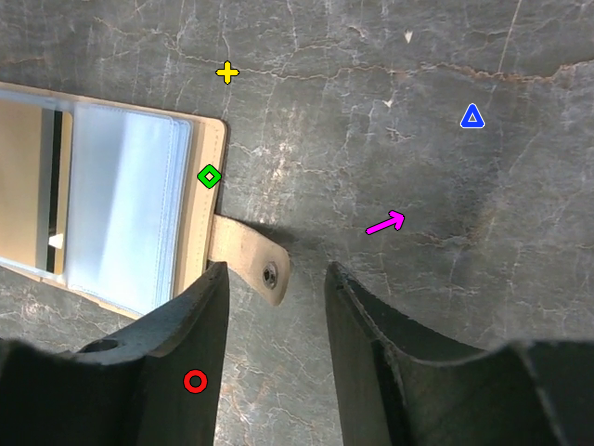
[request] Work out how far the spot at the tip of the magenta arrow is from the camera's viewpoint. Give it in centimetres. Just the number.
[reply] 15.6
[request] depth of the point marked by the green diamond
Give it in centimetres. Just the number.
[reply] 17.5
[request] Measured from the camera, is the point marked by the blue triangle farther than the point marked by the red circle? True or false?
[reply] true
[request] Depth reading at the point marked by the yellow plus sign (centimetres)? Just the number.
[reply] 17.0
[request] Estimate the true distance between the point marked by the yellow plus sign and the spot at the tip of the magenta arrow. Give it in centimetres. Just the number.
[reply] 9.4
